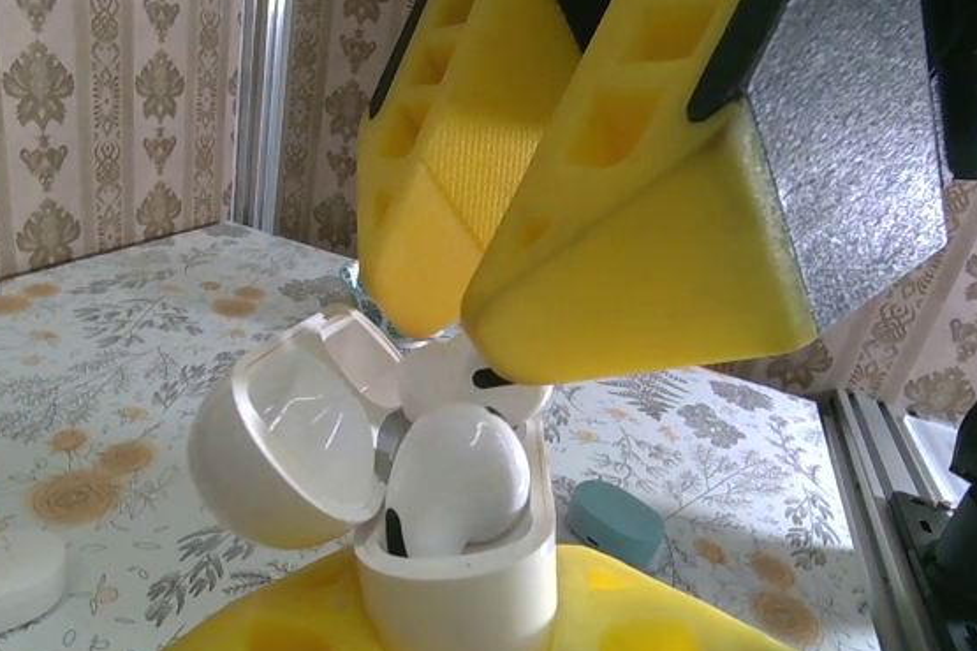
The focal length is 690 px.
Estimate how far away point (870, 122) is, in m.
0.076
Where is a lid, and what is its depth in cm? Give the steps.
Location: (286, 430)
Opposite edges: (257, 349), (356, 524)
Size in the image = sqrt((356 - 257)^2 + (524 - 349)^2) = 201 px
Physical size ≈ 2.1 cm
Distance = focal length * physical size / size in the image = 690 * 2.1 / 201 = 7.2 cm
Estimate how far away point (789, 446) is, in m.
0.584
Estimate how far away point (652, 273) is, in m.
0.074
